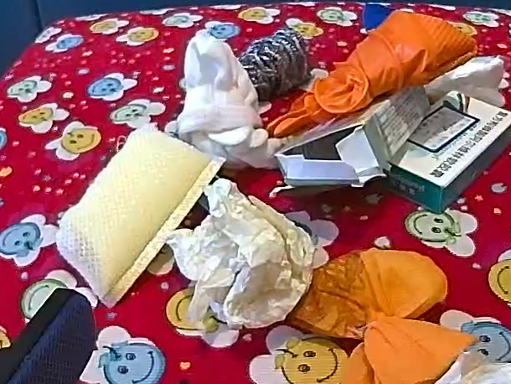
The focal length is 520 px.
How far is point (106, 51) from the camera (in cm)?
42.0
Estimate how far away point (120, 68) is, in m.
0.396
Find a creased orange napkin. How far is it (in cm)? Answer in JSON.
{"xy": [409, 49], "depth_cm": 25.2}
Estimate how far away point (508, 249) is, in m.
0.244
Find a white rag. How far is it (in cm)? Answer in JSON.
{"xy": [218, 120], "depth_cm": 27.7}
